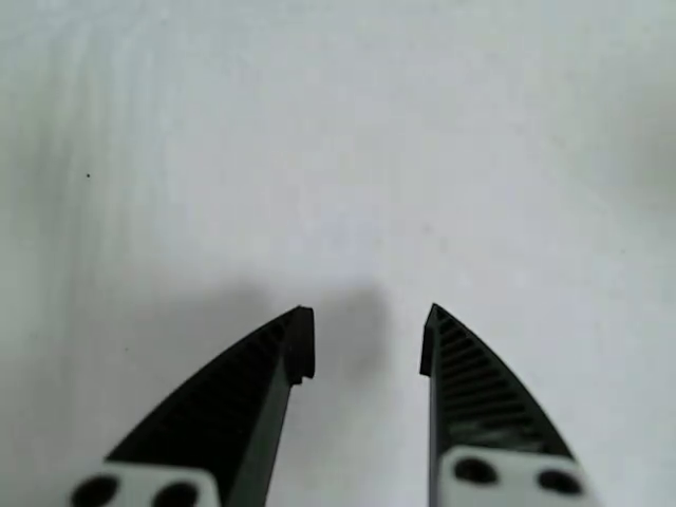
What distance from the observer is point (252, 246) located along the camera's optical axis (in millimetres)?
164

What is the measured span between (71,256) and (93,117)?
4.8 cm

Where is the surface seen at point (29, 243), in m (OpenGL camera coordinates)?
(-0.101, 0.001, -0.164)

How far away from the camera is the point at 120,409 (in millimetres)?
160

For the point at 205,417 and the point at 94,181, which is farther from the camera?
the point at 94,181

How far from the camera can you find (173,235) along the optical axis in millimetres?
165

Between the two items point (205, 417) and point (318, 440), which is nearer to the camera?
point (205, 417)

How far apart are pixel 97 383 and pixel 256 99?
110mm

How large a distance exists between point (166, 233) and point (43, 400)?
68 millimetres

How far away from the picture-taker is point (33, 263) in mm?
163

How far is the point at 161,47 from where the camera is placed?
0.169 m

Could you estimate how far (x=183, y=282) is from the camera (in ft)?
0.536

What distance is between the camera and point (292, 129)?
0.167 metres

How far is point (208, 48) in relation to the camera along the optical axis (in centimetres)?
16.9

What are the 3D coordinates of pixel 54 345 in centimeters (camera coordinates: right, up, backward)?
(-9.1, -3.3, -16.2)

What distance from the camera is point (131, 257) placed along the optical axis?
164mm

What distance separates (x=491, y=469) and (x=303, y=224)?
103mm

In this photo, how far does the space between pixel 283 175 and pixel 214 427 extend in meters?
0.096

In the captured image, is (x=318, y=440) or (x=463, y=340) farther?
(x=318, y=440)

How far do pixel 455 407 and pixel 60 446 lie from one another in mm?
135

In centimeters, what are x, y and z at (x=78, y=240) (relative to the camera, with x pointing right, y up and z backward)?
(-8.4, 0.2, -16.4)
